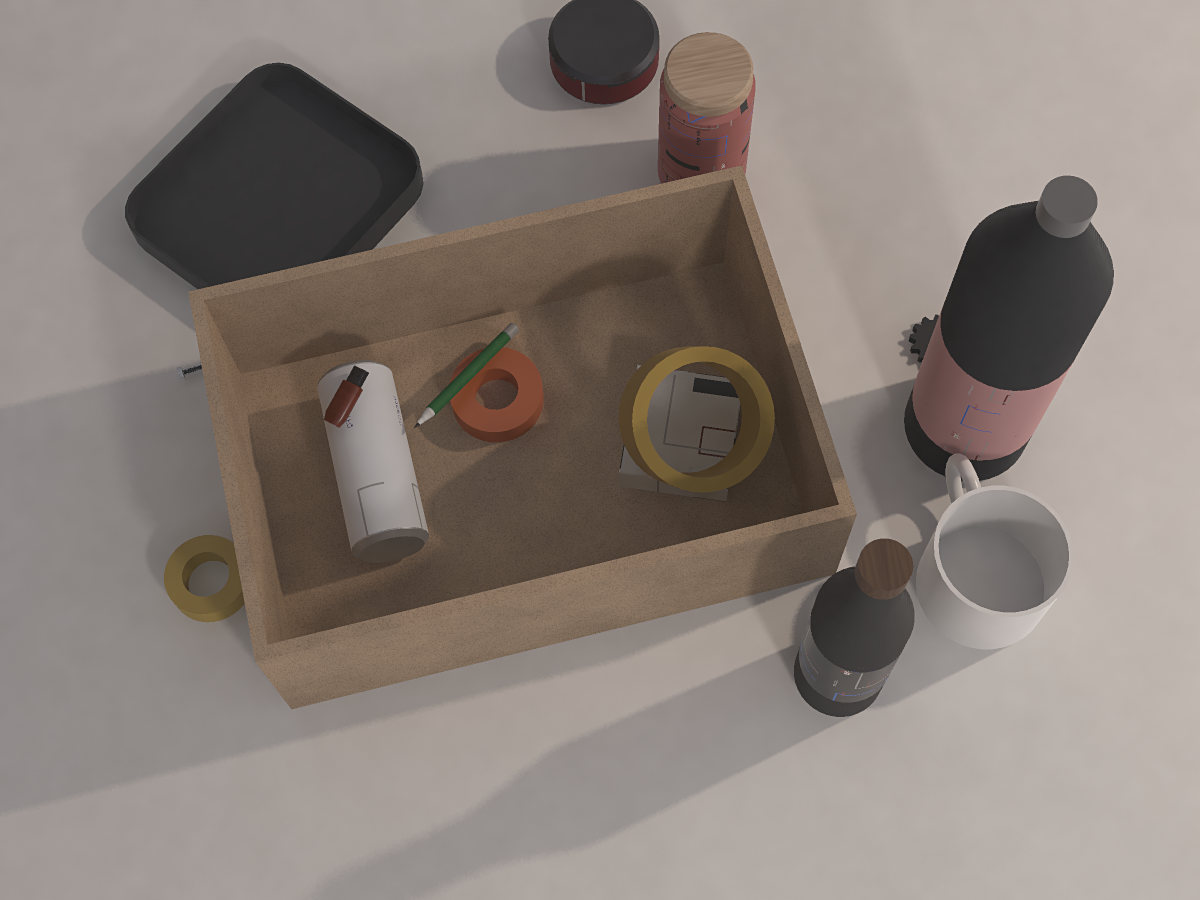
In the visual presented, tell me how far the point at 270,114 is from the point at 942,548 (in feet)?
1.986

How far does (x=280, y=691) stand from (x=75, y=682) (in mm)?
157

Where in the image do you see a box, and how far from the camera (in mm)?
(687,430), 1191 mm

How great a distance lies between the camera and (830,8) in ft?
4.456

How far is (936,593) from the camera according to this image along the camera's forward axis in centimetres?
112.6

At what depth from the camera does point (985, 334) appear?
101.5cm

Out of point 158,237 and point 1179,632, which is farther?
point 158,237

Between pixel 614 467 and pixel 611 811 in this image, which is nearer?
pixel 611 811

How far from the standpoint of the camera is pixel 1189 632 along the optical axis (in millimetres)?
1162

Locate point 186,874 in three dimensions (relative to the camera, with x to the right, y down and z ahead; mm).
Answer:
(-267, 274, 1112)

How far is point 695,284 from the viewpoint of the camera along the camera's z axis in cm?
126.4

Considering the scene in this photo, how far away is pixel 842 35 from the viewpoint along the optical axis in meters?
1.348

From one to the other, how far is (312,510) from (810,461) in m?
0.349

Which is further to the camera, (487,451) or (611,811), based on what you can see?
(487,451)

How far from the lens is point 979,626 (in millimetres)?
1117

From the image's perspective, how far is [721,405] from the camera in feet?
3.928

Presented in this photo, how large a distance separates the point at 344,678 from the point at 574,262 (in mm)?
332

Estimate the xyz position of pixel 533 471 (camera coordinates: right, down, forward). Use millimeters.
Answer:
(-47, 15, 1210)
